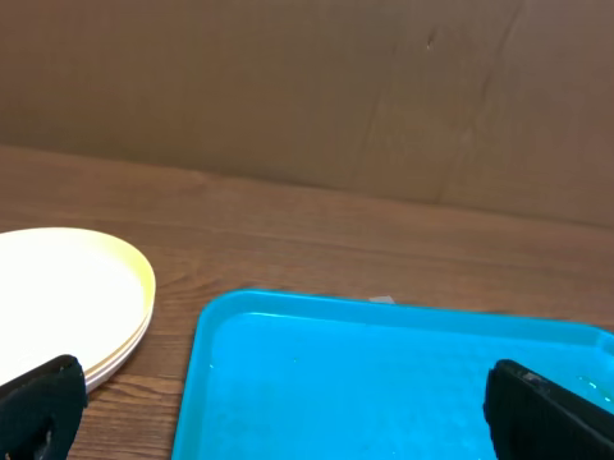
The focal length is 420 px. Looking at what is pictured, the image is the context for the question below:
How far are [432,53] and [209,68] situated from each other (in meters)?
0.29

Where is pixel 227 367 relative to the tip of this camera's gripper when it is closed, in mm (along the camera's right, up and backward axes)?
(-54, -68, -209)

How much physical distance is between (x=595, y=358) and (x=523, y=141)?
1.134ft

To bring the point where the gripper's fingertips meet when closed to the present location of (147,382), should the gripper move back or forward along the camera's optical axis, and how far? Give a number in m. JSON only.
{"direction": "forward", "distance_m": 0.185}

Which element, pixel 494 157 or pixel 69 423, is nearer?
pixel 69 423

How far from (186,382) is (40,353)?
0.11 meters

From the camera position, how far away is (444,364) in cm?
35.0

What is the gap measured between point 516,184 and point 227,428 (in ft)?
1.93

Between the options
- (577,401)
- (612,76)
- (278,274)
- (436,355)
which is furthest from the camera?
(612,76)

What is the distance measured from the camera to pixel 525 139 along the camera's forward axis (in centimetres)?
62.6

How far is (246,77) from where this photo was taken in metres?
0.55

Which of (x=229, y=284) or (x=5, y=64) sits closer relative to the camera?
(x=229, y=284)

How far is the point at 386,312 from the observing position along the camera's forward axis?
380 mm

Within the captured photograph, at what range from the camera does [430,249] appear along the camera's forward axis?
522mm

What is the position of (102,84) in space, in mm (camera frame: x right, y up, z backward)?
(-276, 196, -546)

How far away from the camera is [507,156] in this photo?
63.9 centimetres

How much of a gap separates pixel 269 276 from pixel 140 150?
0.32 metres

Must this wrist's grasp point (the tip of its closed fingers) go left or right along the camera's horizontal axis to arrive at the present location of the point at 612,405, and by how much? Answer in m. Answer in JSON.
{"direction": "right", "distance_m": 0.251}

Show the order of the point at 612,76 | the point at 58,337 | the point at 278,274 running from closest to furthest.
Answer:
the point at 58,337 → the point at 278,274 → the point at 612,76

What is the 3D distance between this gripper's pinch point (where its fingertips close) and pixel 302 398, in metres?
0.22

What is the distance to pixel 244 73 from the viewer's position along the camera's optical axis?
546mm

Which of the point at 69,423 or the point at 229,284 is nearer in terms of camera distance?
the point at 69,423

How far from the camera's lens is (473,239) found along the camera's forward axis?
57.0 centimetres

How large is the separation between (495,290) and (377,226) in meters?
0.16

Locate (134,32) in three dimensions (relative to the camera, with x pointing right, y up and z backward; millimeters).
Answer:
(-218, 250, -512)

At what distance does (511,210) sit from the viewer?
27.24 inches

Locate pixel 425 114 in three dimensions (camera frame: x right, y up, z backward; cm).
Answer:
(16.5, 16.2, -59.1)
